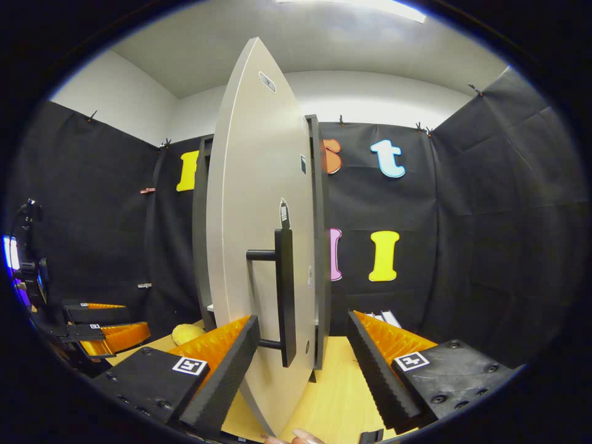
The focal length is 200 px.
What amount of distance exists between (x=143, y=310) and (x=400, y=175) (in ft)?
6.159

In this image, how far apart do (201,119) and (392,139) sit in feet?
5.020

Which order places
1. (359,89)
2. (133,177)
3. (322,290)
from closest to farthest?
(322,290)
(133,177)
(359,89)

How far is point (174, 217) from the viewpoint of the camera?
1099 mm

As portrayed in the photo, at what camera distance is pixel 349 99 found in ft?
4.059

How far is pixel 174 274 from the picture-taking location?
105.4 centimetres

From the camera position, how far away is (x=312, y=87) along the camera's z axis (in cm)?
133.8

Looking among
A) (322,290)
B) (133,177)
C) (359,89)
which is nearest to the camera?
(322,290)

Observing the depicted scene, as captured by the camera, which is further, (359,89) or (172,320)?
(359,89)

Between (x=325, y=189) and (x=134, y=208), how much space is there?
1259 millimetres

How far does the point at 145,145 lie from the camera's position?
1.078 m

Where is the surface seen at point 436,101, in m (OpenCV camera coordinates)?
(1.245, -1.235, 1.103)

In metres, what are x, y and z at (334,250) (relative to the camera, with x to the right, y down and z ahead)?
(0.204, 0.172, 1.019)

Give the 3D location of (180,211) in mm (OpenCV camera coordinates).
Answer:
(-732, -82, 1098)

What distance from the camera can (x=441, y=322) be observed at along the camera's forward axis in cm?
74.9

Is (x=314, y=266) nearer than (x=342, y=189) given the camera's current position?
Yes

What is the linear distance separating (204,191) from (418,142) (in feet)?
4.184

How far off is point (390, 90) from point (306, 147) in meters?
1.523

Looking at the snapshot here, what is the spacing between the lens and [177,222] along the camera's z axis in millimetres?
1091

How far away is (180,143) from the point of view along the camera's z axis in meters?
1.185

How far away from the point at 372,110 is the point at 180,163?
1438 millimetres

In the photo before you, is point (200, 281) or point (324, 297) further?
point (200, 281)

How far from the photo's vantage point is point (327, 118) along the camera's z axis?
3.979 feet
